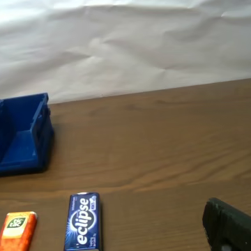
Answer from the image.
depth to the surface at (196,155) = 39.1 cm
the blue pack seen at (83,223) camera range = 25.8 cm
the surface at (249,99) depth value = 55.9 cm
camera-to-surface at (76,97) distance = 61.1 cm
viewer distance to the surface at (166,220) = 28.7 cm
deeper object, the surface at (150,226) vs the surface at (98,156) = The surface at (98,156)
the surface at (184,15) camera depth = 55.1 cm
